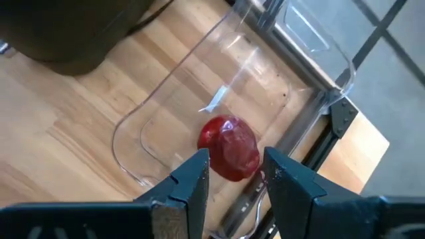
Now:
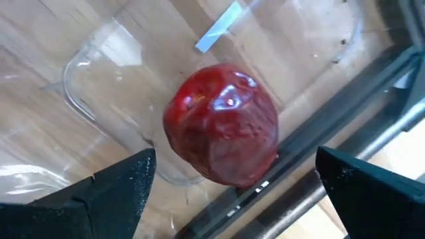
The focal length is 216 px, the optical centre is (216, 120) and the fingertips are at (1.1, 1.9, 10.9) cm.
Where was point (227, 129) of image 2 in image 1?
[229, 138]
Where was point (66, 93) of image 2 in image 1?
[141, 144]
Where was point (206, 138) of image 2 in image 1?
[221, 144]
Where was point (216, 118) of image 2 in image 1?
[223, 134]
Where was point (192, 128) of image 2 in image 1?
[214, 142]
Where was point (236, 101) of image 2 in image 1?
[231, 126]
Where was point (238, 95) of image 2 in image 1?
[231, 124]
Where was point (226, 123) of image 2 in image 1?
[228, 136]
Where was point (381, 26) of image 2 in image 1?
[305, 85]
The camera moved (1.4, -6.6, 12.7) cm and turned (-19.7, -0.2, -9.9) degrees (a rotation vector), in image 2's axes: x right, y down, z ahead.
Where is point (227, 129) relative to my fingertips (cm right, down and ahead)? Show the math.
Match in image 1: (229, 138)
Lens distortion: small
Corrected for the turn = (229, 138) rotated by (19.7, 0.2, 9.9) degrees = (233, 65)
Shift in y = 65 - 129 = -64 px
Pixels from centre = 65 - 120 = -55 px
Depth = (focal length * move down - pixels from centre * move ahead) / shift = (216 * (-6.6) - (-55) * 12.7) / (-64) = (-1425.6 - (-698.5)) / (-64) = -727.1 / (-64) = 11.4 cm
Right of the camera = (x - centre x) * depth / focal length = (227 - 216) * 11.4 / 216 = 0.6 cm
Down from the camera = (y - centre y) * depth / focal length = (129 - 120) * 11.4 / 216 = 0.5 cm
From the fingertips = (right, down, depth) - fingertips = (0.6, 0.5, 11.4) - (1.1, 1.9, 10.9) = (-0.5, -1.4, 0.5) cm
Between the fingers? maybe
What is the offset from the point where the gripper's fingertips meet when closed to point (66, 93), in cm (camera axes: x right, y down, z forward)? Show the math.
Match in image 1: (141, 144)
Lens distortion: small
Corrected for the turn = (141, 144) rotated by (19.7, 0.2, 9.9) degrees = (143, 55)
Shift in x = 143 - 66 = 77 px
Pixels from centre = 143 - 216 = -73 px
Depth = (focal length * move right - pixels from centre * move ahead) / shift = (216 * 1.4 - (-73) * 12.7) / 77 = (302.4 - (-927.1)) / 77 = 1229.5 / 77 = 16.0 cm
Right of the camera = (x - centre x) * depth / focal length = (66 - 216) * 16.0 / 216 = -11.1 cm
Down from the camera = (y - centre y) * depth / focal length = (93 - 120) * 16.0 / 216 = -2.0 cm
From the fingertips = (right, down, depth) - fingertips = (-11.1, -2.0, 16.0) - (1.1, 1.9, 10.9) = (-12.2, -3.9, 5.1) cm
Between the fingers? no
